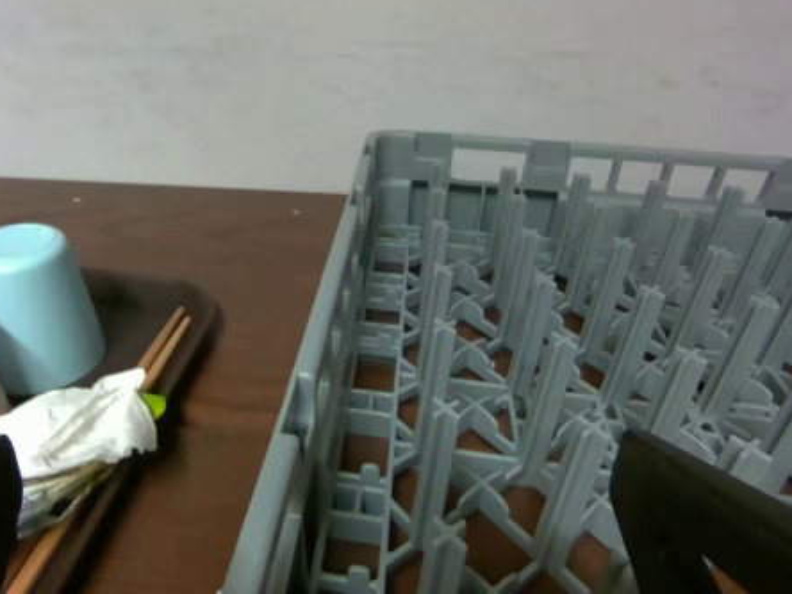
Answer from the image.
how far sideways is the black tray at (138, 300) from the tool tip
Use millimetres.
Left by 135 millimetres
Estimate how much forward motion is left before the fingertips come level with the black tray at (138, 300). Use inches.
12.2 inches
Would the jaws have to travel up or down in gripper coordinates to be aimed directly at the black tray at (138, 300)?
Down
